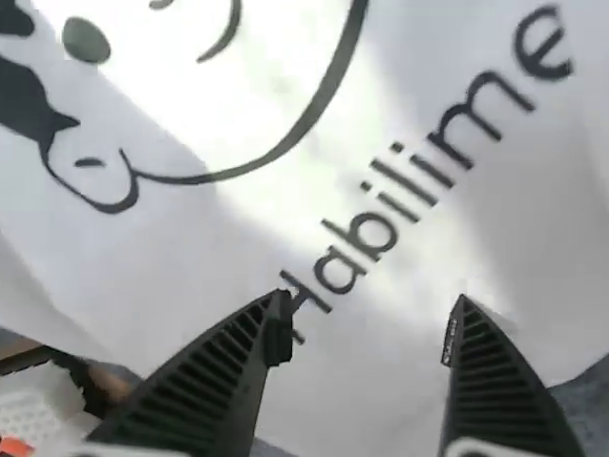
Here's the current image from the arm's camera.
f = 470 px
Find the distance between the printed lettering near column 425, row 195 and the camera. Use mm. 118 millimetres
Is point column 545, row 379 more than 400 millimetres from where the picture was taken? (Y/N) N
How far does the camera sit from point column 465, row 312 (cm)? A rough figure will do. 12 centimetres
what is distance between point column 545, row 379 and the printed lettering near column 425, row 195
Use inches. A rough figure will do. 3 inches
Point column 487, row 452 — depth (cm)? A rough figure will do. 7 centimetres
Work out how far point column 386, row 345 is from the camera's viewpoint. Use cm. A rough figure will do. 15 centimetres
